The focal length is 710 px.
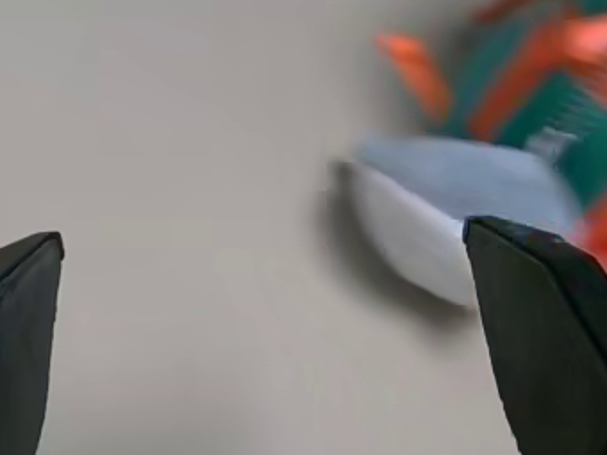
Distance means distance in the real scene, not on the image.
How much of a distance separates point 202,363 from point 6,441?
0.161 meters

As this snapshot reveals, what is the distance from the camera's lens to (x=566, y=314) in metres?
0.095

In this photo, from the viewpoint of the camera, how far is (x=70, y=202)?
266mm

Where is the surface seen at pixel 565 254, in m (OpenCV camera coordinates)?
(0.036, 0.004, 0.104)

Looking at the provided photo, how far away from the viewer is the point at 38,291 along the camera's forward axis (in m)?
0.108

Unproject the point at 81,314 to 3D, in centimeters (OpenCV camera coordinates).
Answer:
(-7.7, 3.1, 23.9)

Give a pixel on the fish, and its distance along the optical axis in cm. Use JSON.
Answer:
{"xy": [443, 211], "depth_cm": 27.0}

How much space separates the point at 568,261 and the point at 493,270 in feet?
0.061

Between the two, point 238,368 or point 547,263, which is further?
point 238,368

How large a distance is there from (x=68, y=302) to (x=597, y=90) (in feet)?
0.713

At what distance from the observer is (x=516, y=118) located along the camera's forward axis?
12.55 inches

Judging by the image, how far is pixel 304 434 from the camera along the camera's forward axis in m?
0.250

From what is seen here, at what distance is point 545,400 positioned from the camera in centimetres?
10.0

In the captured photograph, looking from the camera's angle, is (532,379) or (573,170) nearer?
(532,379)

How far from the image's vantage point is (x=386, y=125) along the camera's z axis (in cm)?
39.0

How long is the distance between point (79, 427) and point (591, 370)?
171 millimetres

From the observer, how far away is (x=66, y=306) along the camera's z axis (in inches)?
9.42
